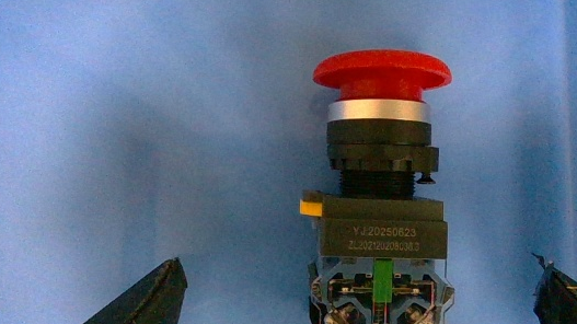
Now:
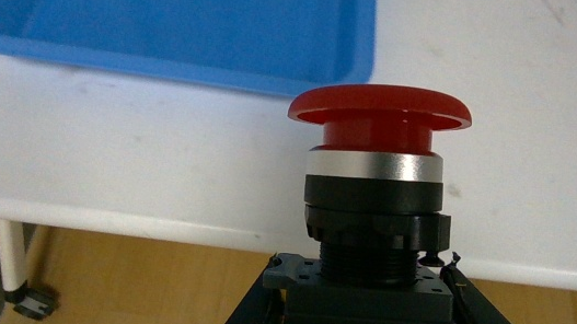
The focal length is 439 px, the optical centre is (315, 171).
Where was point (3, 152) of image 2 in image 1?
out of view
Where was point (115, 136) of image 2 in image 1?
out of view
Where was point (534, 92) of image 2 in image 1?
out of view
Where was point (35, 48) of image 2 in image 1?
out of view
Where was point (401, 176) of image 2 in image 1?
moved
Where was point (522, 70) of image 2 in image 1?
out of view
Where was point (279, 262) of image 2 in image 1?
on the gripper
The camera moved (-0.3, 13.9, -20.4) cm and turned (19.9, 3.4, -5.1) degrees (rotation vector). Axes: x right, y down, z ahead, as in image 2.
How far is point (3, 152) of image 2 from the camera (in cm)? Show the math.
Match in image 1: out of view, so can't triangulate
Estimated depth ≈ 26.7 cm
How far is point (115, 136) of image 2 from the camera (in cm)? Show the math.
Match in image 1: out of view, so can't triangulate
Estimated depth ≈ 28.1 cm
